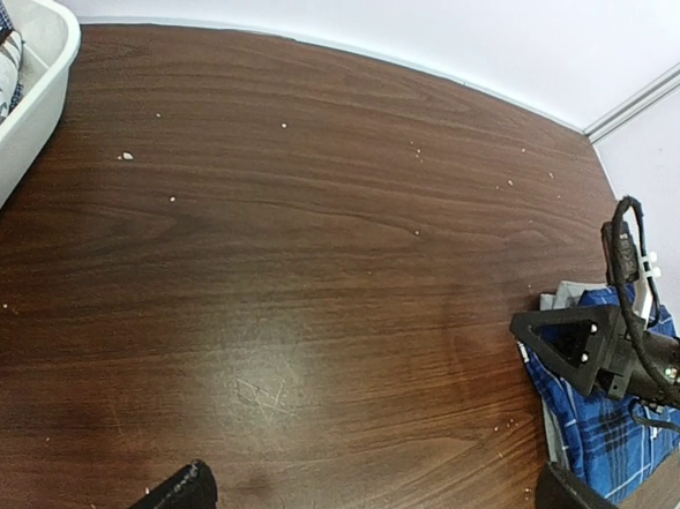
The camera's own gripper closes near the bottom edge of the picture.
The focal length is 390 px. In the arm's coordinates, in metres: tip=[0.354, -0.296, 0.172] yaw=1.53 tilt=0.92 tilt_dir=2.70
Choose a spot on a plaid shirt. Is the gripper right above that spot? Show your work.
Plaid shirt: at (613, 453)
Spot straight below the gripper: (260, 456)
Error right in the picture: about 0.306 m
Error up in the picture: about -0.014 m
Picture right, in the arm's axes = (cos(yaw), sin(yaw)) = (cos(1.53), sin(1.53)) = (0.041, 0.999)
Picture up, in the arm's axes = (-sin(yaw), cos(yaw)) = (-0.999, 0.041)
Move = error right * picture right + error up * picture up = 0.306 * (0.041, 0.999) + (-0.014) * (-0.999, 0.041) = (0.027, 0.305) m
Goal = tip + move = (0.354, -0.296) + (0.027, 0.305) = (0.381, 0.009) m
Distance to move = sqrt(0.027^2 + 0.305^2) = 0.306 m
Lined up (within 0.02 m)? 0.306 >= 0.02, so no
